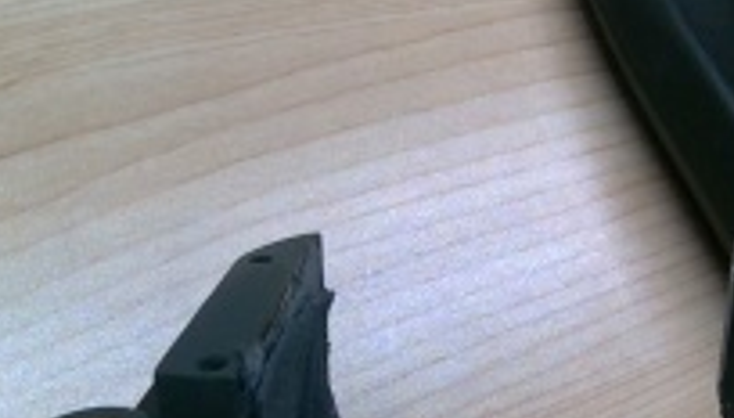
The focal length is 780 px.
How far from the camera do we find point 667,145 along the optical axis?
171 millimetres

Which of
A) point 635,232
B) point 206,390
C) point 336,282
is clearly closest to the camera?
point 206,390

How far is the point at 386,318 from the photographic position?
14.6 centimetres

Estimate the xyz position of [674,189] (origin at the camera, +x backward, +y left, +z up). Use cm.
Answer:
(-17.6, -7.2, 0.5)

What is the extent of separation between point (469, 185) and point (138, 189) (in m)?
0.065

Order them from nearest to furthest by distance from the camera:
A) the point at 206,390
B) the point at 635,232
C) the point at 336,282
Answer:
the point at 206,390 < the point at 336,282 < the point at 635,232

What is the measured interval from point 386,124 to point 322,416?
8.0 cm

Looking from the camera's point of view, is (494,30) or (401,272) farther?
(494,30)

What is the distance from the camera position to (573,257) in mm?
162

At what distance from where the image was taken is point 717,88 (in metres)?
0.159

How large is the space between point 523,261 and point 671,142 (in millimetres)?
44

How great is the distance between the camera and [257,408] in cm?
7.4

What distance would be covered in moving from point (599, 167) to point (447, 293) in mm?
50

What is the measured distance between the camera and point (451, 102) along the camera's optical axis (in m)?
0.173

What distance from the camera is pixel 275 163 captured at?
6.16 inches

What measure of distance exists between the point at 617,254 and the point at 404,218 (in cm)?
4.8

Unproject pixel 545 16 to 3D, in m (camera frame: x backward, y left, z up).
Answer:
(-0.191, -0.044, 0.046)

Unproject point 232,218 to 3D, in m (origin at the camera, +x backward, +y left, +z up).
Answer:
(-0.149, 0.025, -0.002)

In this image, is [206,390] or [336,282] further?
[336,282]

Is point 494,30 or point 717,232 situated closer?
point 717,232

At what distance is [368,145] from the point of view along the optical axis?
163 mm

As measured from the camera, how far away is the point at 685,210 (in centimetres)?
17.5
